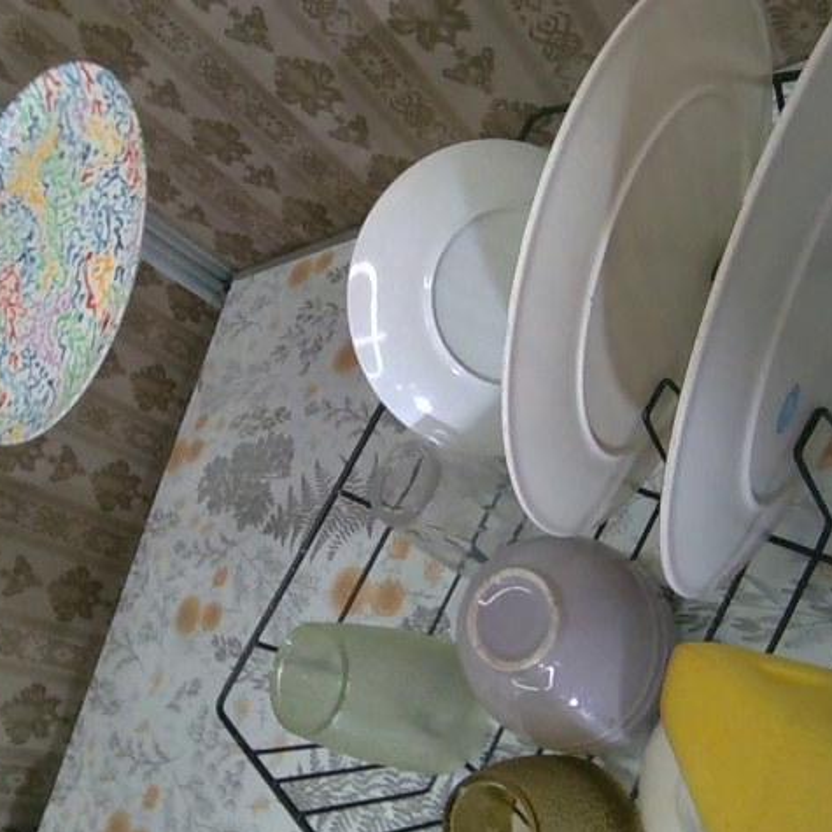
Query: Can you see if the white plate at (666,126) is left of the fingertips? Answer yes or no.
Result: no
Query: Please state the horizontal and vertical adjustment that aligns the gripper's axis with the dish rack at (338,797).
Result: 17 millimetres to the right, then 368 millimetres down
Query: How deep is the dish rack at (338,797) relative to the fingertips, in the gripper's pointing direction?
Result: around 248 millimetres
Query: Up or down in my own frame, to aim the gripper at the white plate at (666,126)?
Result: up
